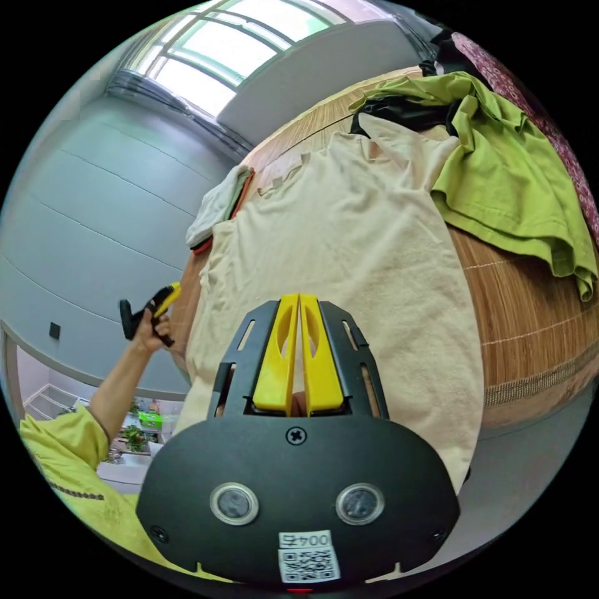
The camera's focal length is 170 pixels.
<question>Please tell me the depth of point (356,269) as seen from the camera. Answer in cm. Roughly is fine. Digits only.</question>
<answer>19</answer>
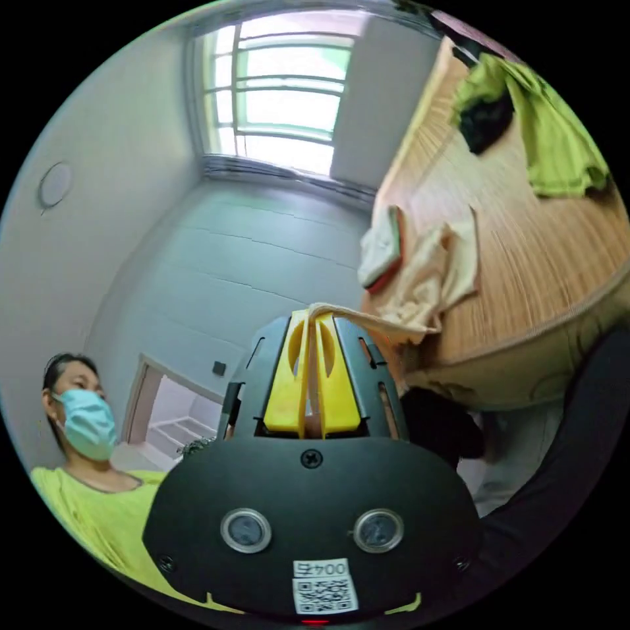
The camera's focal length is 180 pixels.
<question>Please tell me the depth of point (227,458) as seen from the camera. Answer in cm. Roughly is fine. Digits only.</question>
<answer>4</answer>
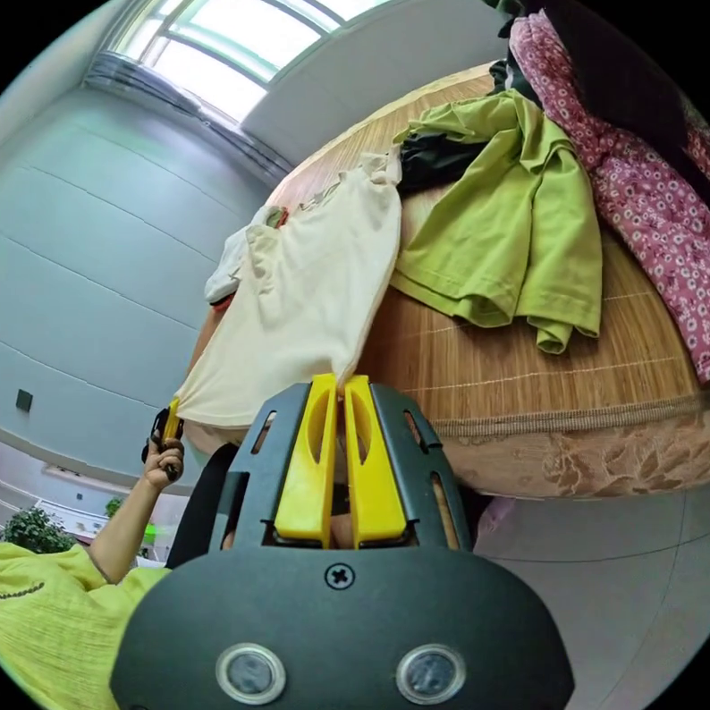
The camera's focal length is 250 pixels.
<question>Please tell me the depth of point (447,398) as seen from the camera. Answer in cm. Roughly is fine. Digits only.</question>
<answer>23</answer>
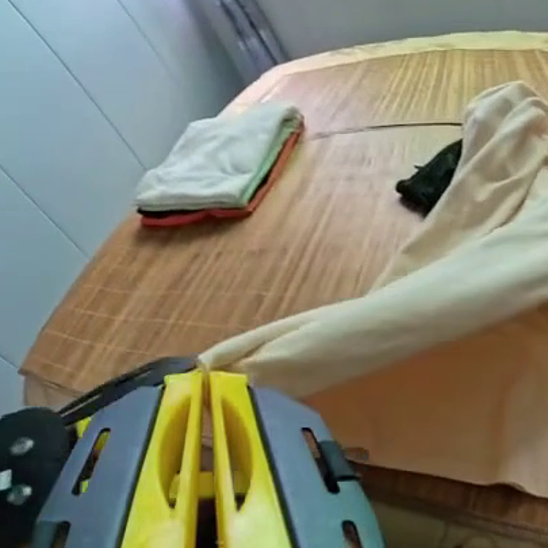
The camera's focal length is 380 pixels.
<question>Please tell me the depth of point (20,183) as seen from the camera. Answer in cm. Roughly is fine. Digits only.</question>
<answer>118</answer>
